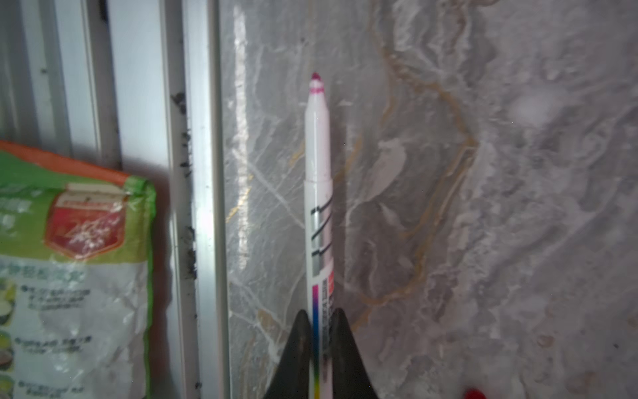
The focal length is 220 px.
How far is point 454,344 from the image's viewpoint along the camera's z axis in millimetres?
115

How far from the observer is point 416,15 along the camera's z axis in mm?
90

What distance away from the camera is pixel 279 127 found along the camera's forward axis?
0.10 metres

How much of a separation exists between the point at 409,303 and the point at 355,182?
6.3cm

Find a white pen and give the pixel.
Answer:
(318,155)

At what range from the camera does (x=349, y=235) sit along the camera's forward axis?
4.10 inches

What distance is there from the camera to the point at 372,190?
101 mm

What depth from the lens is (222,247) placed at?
10.3 centimetres

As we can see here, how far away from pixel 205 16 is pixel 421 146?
0.335 feet

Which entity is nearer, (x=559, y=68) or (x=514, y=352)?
(x=559, y=68)

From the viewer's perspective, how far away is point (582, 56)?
95 mm

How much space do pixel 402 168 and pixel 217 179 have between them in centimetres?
8.2

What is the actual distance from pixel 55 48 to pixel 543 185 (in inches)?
8.37

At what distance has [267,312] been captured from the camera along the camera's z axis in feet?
0.36

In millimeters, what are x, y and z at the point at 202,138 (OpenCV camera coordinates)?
(-50, -23, 96)

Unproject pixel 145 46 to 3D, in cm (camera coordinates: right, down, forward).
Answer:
(-6.9, -5.6, 8.9)

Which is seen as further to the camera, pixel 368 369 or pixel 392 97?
pixel 368 369
